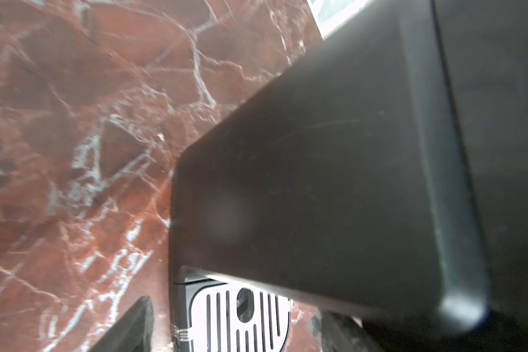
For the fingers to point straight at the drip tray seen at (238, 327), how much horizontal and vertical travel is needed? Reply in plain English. Jog 0.3 centimeters to the right and 8.4 centimeters down.
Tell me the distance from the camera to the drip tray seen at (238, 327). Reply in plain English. Maybe 17.2 centimeters.
